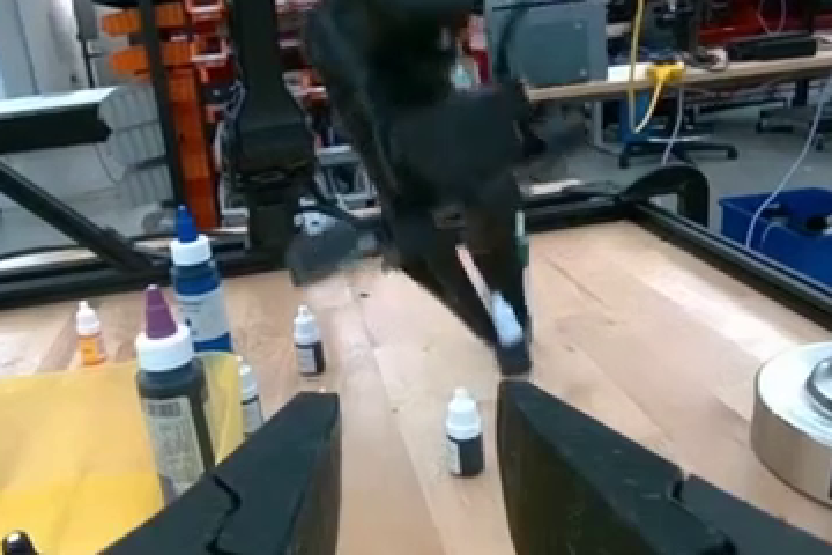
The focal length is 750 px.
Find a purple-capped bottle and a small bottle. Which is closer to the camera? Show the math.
Purple-capped bottle: pixel (172, 373), depth ≈ 35.5 cm
Small bottle: pixel (465, 424), depth ≈ 39.3 cm
Depths: 35.5 < 39.3
Closer: purple-capped bottle
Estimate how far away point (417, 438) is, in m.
0.434
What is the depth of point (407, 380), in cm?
50.2
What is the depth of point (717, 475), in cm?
37.3
